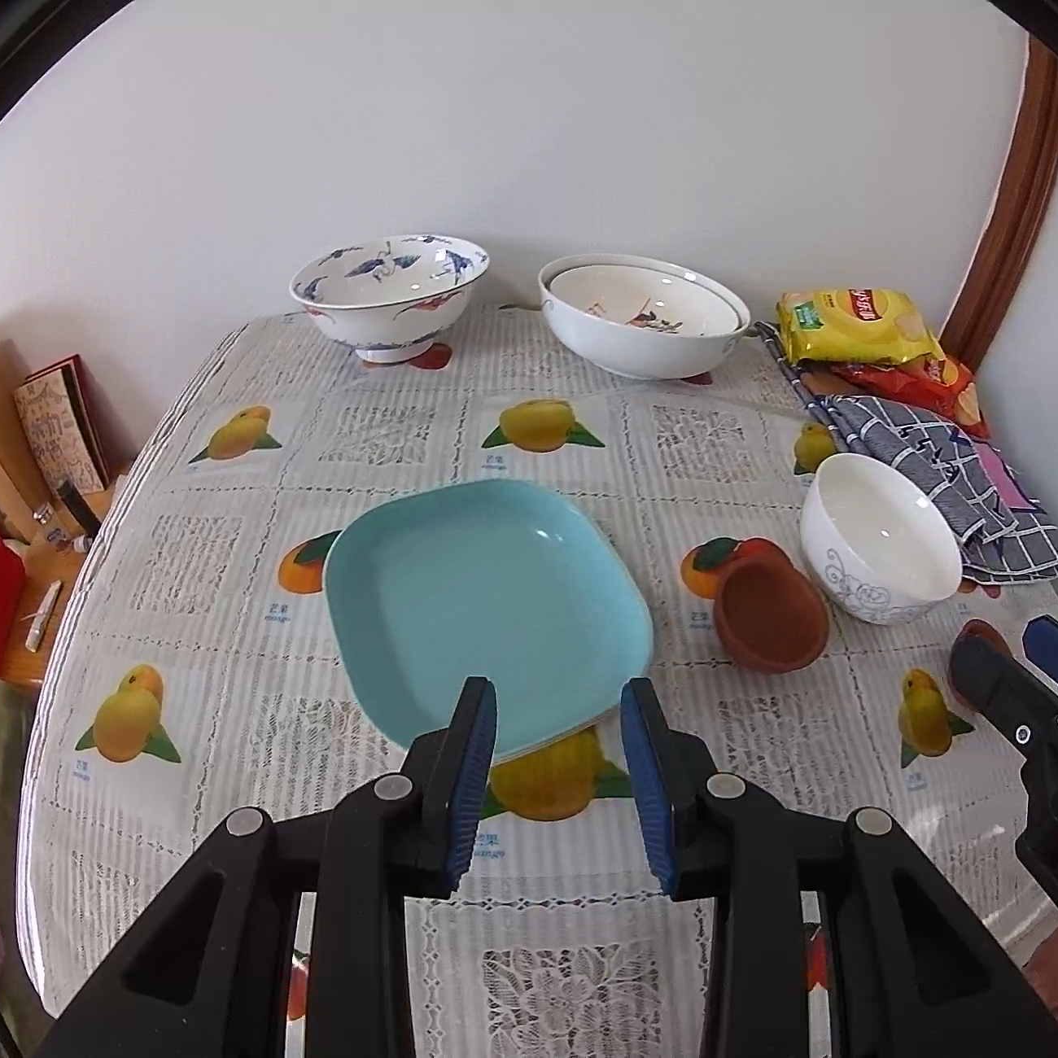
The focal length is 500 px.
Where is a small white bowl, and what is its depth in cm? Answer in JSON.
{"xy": [644, 317], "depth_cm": 47.5}
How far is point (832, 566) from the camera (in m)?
0.262
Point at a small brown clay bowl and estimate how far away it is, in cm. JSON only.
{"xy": [771, 618], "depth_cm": 26.9}
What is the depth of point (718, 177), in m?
0.400
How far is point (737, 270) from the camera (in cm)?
49.1
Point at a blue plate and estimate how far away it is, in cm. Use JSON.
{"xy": [500, 582], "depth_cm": 27.0}
